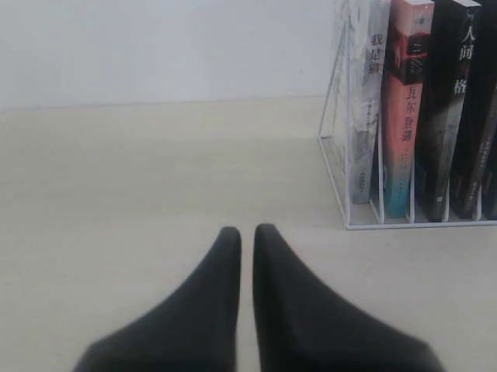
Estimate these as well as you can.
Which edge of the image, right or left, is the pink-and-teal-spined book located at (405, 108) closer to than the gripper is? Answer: right
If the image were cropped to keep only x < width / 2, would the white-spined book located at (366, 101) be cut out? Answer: yes
